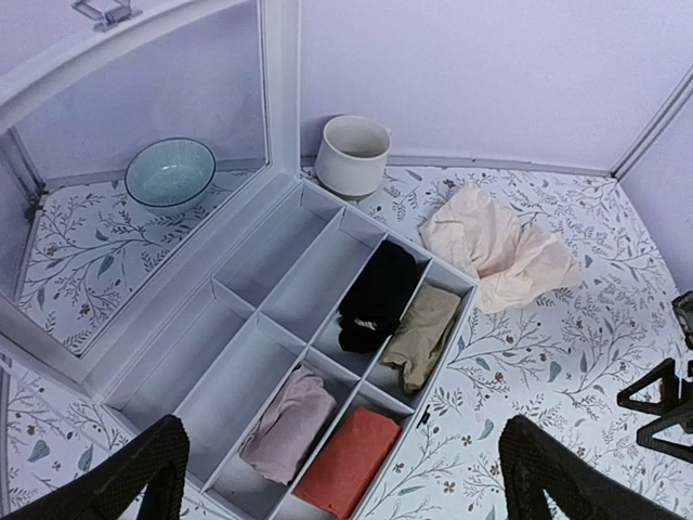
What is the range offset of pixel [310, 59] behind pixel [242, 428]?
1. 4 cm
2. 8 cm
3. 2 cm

2.

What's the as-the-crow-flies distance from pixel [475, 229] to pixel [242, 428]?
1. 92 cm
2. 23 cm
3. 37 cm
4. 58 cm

3.

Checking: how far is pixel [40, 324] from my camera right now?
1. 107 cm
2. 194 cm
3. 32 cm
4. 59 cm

3.

